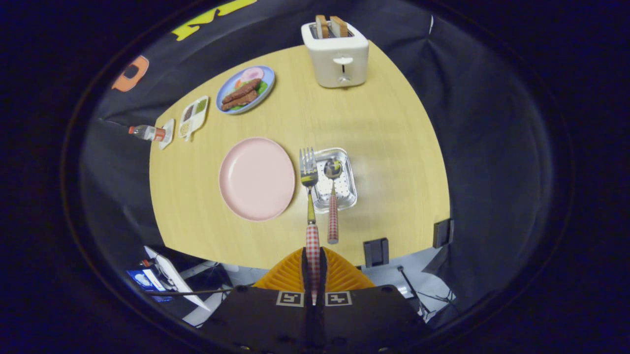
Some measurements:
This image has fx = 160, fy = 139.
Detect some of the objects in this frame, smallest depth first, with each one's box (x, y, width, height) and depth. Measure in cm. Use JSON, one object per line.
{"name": "silver metal tray", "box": [313, 148, 44, 65], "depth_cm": 32.8}
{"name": "brown sausage", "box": [221, 78, 40, 26], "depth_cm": 33.1}
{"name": "brown sausage", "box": [221, 90, 37, 21], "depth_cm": 33.5}
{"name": "blue plate", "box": [215, 65, 60, 50], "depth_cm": 35.1}
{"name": "pink plate", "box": [219, 137, 76, 85], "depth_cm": 35.5}

